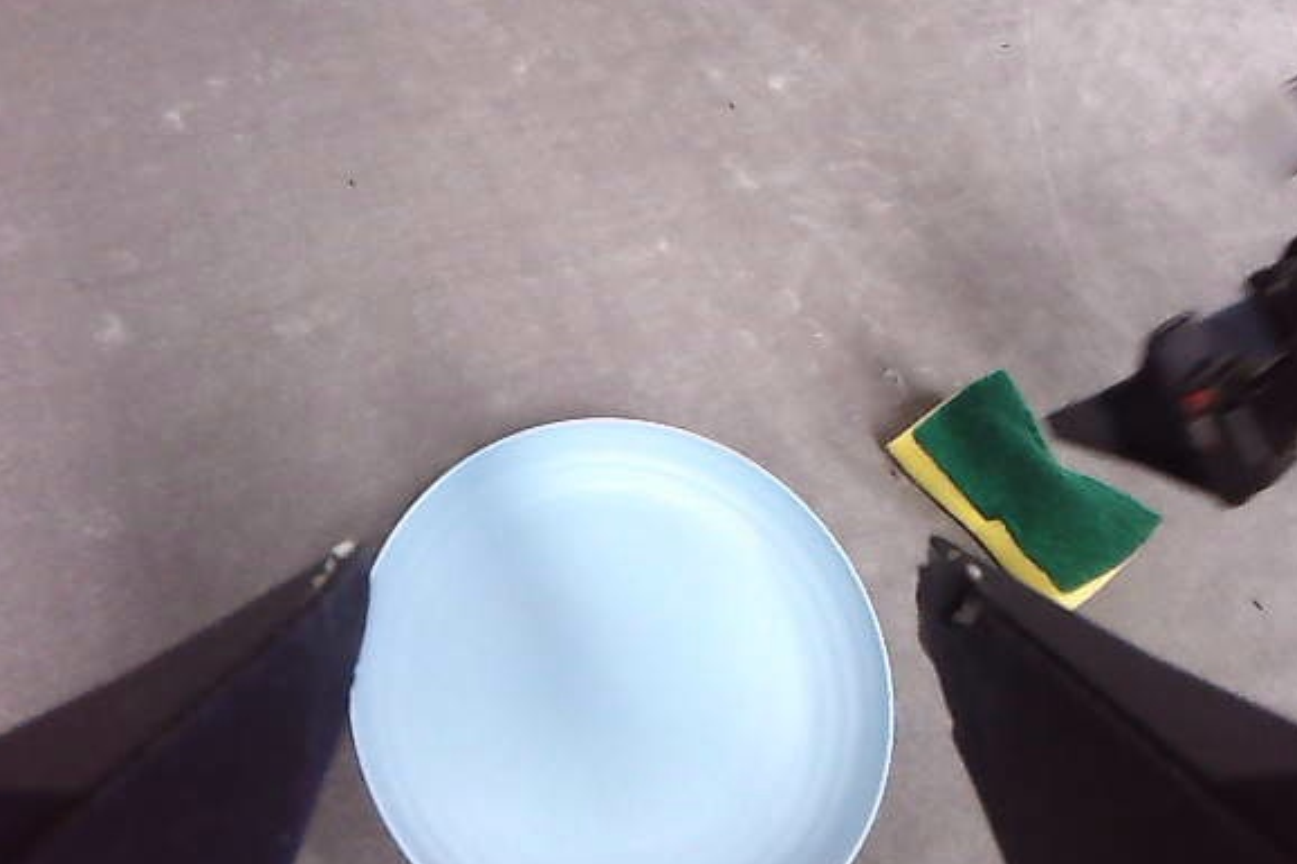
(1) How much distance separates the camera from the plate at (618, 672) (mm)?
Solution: 395mm
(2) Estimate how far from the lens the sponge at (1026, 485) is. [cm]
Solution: 45.8cm
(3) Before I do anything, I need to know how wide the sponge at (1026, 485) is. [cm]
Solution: 5.6cm
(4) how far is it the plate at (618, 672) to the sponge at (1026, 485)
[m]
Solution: 0.203m
